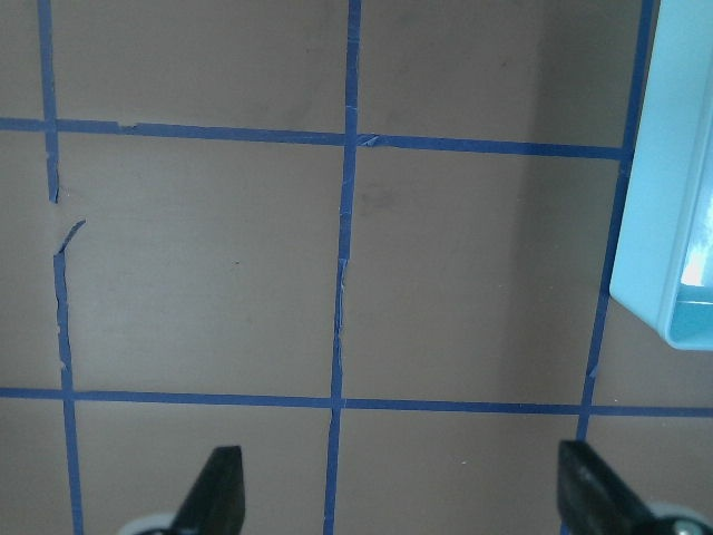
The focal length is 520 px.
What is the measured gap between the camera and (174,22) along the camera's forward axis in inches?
16.12

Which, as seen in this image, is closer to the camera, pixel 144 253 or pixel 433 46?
pixel 433 46

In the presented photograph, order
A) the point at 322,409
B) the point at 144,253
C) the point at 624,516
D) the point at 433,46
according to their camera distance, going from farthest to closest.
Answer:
the point at 322,409 > the point at 144,253 > the point at 433,46 > the point at 624,516

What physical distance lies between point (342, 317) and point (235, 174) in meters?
0.155

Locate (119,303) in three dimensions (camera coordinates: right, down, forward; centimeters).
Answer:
(-21.2, 3.2, 45.9)

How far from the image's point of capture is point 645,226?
0.415 m

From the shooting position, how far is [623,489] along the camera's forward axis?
116 mm

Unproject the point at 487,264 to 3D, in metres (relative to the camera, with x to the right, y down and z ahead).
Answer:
(0.115, -0.003, 0.462)

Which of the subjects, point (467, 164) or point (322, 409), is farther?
point (322, 409)

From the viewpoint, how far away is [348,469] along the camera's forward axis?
0.504 m

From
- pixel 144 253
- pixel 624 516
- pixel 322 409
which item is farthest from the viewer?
pixel 322 409

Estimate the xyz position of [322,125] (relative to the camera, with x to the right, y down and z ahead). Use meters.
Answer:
(-0.030, -0.118, 0.431)

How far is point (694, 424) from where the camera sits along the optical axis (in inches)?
19.91

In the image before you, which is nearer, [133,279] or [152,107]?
[152,107]

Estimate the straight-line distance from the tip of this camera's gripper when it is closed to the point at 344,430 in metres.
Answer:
0.349

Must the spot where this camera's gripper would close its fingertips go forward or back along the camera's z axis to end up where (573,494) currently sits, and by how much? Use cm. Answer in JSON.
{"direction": "back", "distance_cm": 2.6}

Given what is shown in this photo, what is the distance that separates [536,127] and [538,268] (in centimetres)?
12.2

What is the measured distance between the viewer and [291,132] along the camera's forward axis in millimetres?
431

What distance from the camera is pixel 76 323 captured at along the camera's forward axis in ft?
1.515

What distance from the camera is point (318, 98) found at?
426mm

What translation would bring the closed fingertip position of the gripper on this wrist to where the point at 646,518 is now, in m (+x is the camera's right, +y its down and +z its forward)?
(0.049, -0.004, -0.051)

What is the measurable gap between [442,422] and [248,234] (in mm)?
254

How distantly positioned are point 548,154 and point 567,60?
0.249ft

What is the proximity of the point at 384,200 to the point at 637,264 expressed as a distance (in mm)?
214

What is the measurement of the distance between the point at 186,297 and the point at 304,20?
0.829 feet

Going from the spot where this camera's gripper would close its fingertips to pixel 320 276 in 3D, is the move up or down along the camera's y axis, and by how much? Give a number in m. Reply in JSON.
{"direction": "up", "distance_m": 0.049}

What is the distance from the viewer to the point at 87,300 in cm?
45.7
